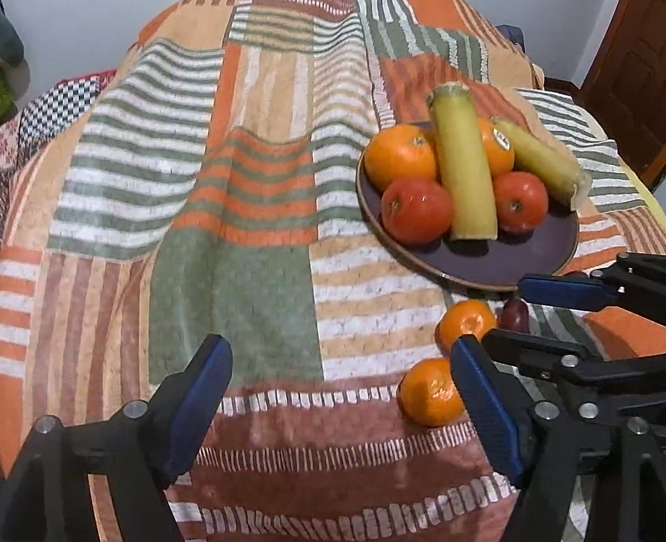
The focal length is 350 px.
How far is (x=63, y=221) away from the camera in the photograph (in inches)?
8.25

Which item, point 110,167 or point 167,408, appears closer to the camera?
point 167,408

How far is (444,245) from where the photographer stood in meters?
0.242

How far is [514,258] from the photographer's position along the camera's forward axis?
0.772 feet

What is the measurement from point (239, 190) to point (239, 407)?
0.521ft

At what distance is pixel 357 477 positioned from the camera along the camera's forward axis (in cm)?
14.8

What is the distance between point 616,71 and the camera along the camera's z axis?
1.257 meters

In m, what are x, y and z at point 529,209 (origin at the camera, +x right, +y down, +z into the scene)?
(0.141, -0.042, 0.217)

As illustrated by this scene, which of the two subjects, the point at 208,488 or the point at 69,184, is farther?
the point at 69,184

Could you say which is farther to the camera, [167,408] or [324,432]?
[324,432]

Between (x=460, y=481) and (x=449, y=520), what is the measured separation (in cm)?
2.3

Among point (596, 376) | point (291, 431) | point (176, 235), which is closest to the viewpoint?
point (596, 376)

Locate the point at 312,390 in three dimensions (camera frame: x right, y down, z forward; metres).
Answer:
(-0.011, 0.065, 0.182)

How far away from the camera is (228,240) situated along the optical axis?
0.230 m

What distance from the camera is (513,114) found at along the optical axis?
341 mm

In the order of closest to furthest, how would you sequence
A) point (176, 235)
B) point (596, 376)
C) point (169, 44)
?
point (596, 376) < point (176, 235) < point (169, 44)

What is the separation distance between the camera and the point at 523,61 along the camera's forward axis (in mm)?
476

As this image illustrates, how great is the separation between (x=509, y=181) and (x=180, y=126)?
296 millimetres

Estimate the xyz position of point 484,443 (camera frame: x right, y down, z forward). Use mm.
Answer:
(41, 48, 80)

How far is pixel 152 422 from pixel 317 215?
0.650 ft

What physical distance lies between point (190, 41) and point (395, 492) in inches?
19.51

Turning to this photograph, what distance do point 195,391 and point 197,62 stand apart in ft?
1.297

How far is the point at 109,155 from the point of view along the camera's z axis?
9.46 inches
